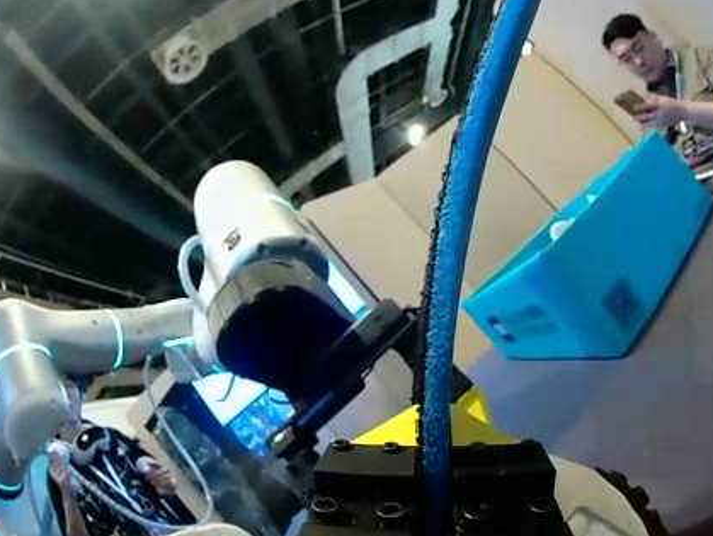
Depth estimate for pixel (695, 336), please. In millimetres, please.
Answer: 191 mm.
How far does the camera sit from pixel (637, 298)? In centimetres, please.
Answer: 28.6 cm.
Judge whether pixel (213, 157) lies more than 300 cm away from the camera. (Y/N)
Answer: Y.
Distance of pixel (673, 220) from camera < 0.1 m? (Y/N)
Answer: N.
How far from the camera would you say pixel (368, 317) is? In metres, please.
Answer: 0.215 m.
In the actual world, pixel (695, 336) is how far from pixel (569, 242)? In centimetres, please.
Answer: 15.6 cm.
